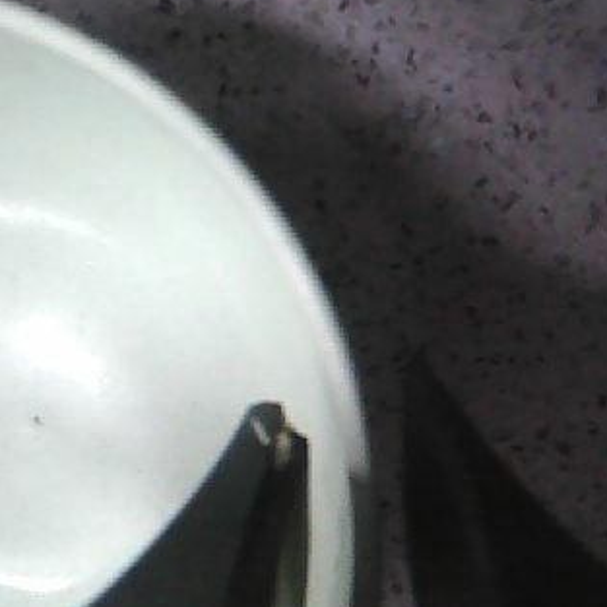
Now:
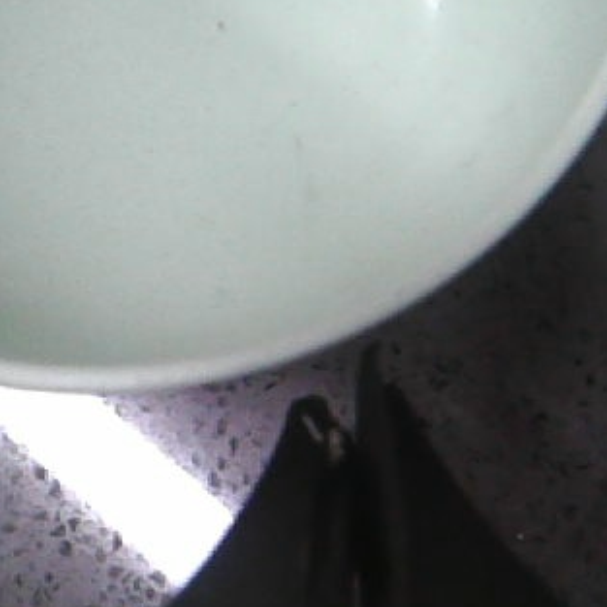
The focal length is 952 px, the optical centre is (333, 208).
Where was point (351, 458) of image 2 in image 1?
on the gripper
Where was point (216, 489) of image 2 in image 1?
out of view
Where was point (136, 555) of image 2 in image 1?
out of view
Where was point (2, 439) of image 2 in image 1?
out of view
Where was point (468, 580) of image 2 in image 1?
on the gripper
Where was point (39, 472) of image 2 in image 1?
out of view
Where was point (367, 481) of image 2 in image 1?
on the gripper
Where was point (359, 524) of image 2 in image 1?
on the gripper
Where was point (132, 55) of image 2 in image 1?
out of view
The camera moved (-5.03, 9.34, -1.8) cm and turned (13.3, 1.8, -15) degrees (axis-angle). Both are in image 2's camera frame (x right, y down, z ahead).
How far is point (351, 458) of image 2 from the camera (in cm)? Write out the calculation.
Same point in image 1: it moves with the camera, so can't triangulate
Depth ≈ 9.6 cm
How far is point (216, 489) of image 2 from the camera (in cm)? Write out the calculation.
Same point in image 1: out of view, so can't triangulate
Depth ≈ 15.5 cm
